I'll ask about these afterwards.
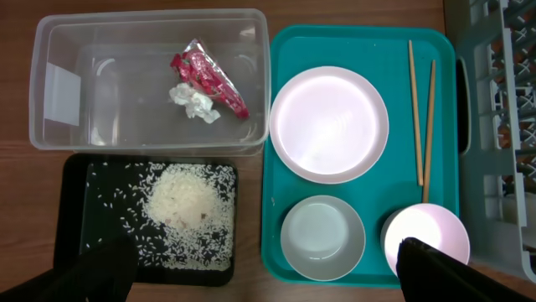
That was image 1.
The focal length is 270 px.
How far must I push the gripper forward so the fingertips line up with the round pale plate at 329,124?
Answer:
Approx. 0.345 m.
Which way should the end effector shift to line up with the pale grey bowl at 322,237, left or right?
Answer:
Easy: right.
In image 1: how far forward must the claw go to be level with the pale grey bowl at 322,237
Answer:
0.252 m from the fingertips.
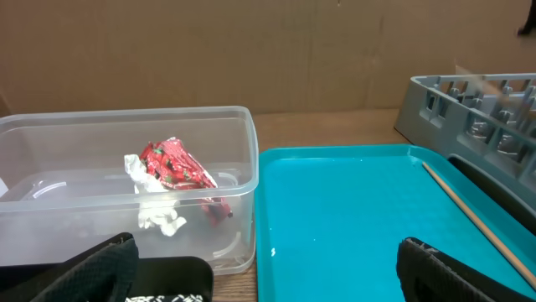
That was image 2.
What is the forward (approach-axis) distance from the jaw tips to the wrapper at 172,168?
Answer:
Roughly 0.200 m ahead of the tips.
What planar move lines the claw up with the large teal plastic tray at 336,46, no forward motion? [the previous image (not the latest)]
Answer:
Just 0.113 m right and 0.030 m up.
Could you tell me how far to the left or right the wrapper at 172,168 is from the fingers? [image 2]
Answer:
It comes to 0.111 m left.
